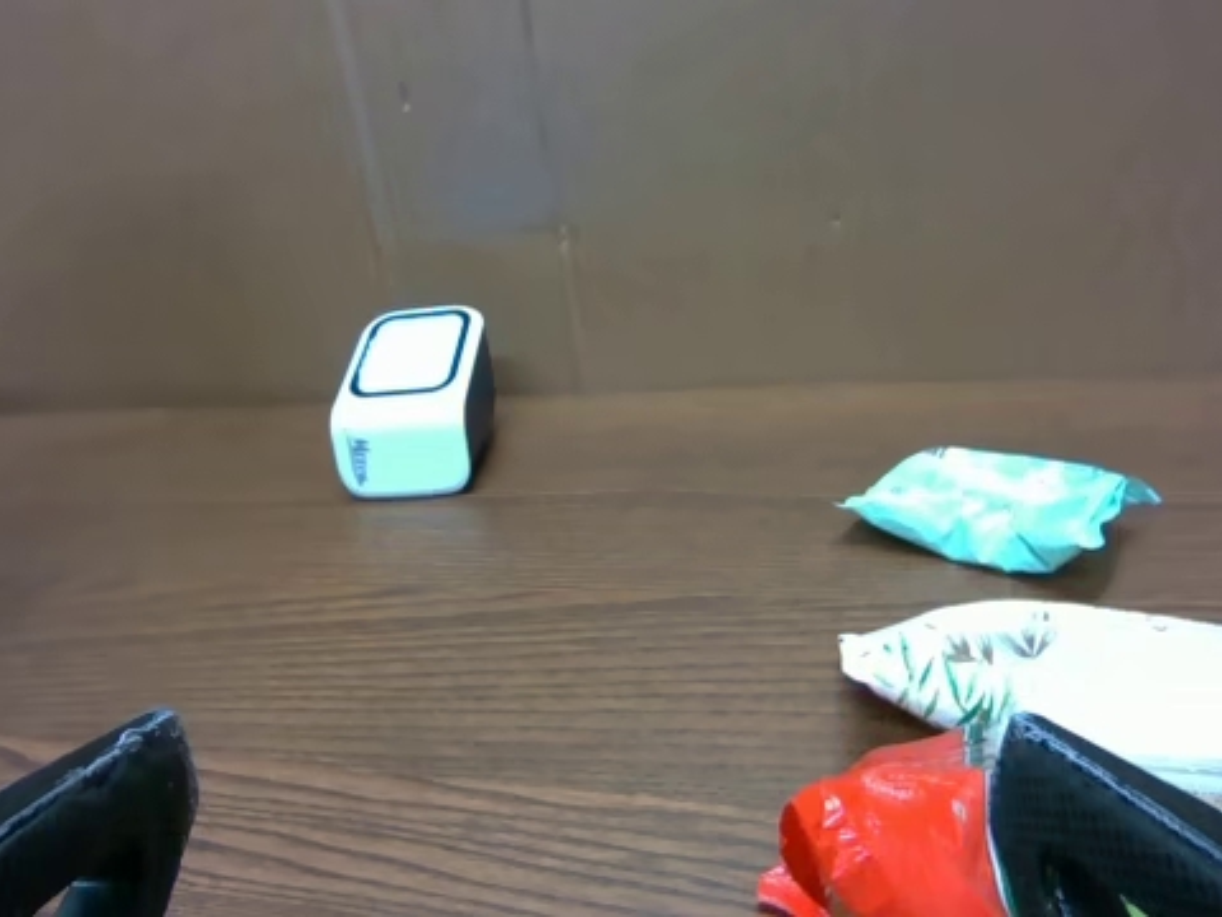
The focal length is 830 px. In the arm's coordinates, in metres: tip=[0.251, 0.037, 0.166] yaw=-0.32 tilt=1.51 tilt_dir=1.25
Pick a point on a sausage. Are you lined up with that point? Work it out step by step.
Sausage: at (877, 836)
Spot straight below the gripper: below the picture
Offset right in the picture: about 0.061 m
Offset up in the picture: about 0.075 m
Picture right, in the arm's axes = (cos(yaw), sin(yaw)) = (cos(-0.32), sin(-0.32)) = (0.949, -0.315)
Picture up, in the arm's axes = (-sin(yaw), cos(yaw)) = (0.315, 0.949)
Move = offset right * picture right + offset up * picture up = 0.061 * (0.949, -0.315) + 0.075 * (0.315, 0.949) = (0.082, 0.052) m
New position = tip + move = (0.251, 0.037) + (0.082, 0.052) = (0.333, 0.089) m
Length of the move = sqrt(0.082^2 + 0.052^2) = 0.097 m
Lined up (within 0.02 m)? 0.097 >= 0.02, so no
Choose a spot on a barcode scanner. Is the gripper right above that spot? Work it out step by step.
Barcode scanner: at (411, 401)
Spot straight below the gripper: below the picture
Offset right in the picture: about -0.127 m
Offset up in the picture: about 0.403 m
Picture right, in the arm's axes = (cos(yaw), sin(yaw)) = (cos(-0.32), sin(-0.32)) = (0.949, -0.315)
Picture up, in the arm's axes = (-sin(yaw), cos(yaw)) = (0.315, 0.949)
Move = offset right * picture right + offset up * picture up = -0.127 * (0.949, -0.315) + 0.403 * (0.315, 0.949) = (0.006, 0.422) m
New position = tip + move = (0.251, 0.037) + (0.006, 0.422) = (0.257, 0.459) m
Length of the move = sqrt(0.006^2 + 0.422^2) = 0.422 m
Lined up (within 0.02 m)? 0.422 >= 0.02, so no
